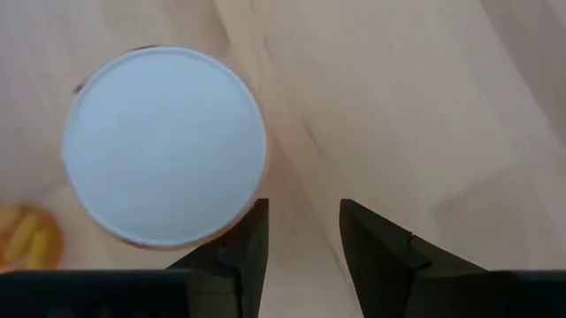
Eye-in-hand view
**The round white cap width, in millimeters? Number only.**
46

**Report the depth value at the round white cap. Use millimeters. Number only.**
66

